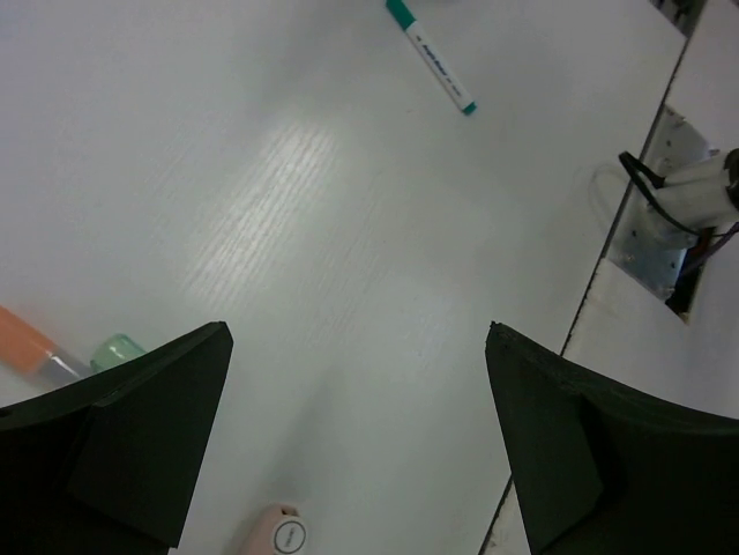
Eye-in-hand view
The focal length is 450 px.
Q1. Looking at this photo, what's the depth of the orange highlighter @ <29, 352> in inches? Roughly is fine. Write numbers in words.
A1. eleven inches

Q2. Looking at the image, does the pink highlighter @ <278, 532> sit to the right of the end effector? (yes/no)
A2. no

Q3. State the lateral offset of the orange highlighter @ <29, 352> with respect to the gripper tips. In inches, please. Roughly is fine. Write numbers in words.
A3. eight inches to the left

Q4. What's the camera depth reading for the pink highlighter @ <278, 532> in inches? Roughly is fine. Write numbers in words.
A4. twelve inches

